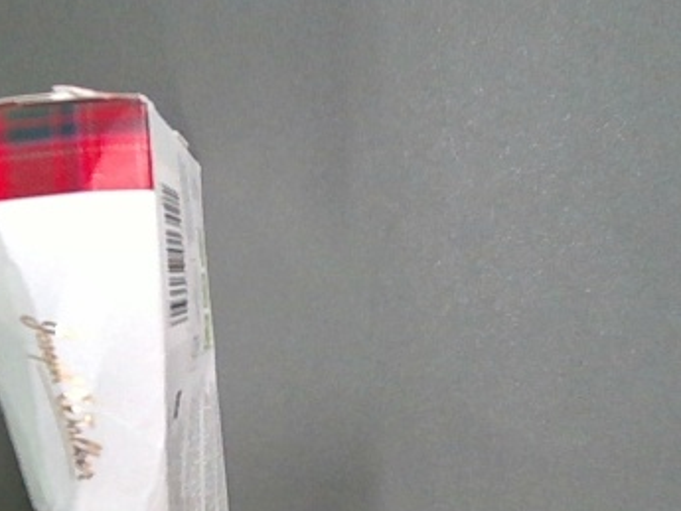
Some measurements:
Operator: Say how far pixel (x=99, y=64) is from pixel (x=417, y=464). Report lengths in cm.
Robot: 16.4
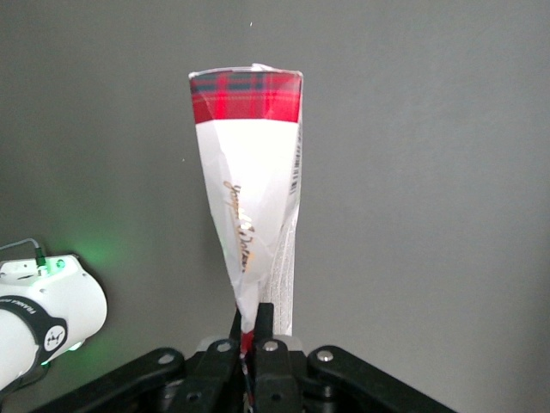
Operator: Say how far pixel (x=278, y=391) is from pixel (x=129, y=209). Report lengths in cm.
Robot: 57.6
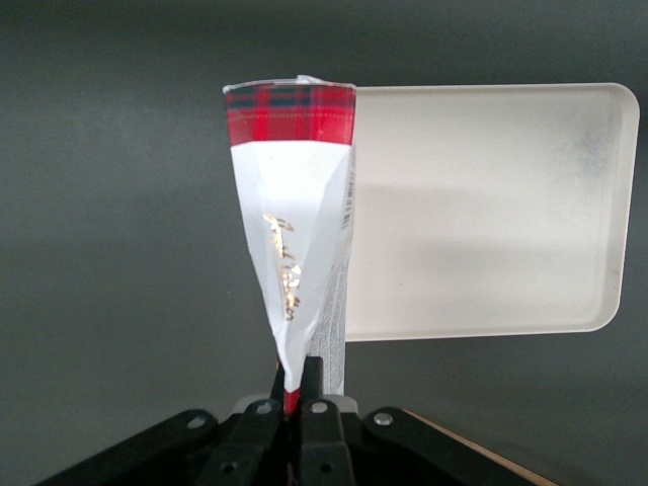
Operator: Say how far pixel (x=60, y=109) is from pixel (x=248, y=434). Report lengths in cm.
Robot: 42.6
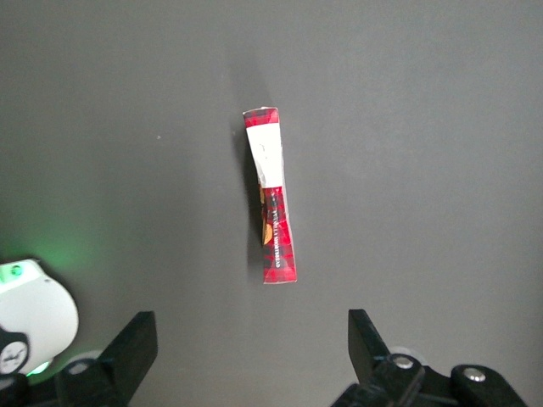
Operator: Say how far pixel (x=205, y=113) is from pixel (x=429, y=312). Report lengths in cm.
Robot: 46.0
